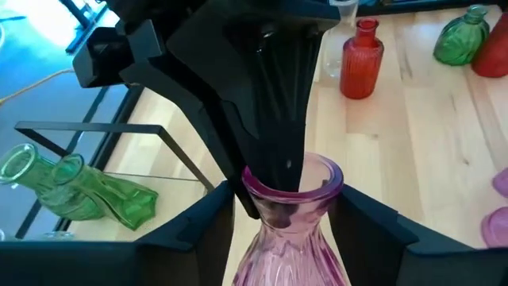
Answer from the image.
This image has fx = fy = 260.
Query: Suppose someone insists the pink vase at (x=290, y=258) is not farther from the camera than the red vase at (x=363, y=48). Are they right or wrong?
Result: Right
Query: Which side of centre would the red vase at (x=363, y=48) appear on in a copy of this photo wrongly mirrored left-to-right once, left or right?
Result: Left
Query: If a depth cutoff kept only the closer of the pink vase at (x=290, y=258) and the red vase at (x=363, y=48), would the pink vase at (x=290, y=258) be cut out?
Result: No
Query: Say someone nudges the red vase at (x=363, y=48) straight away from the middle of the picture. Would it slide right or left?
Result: Right
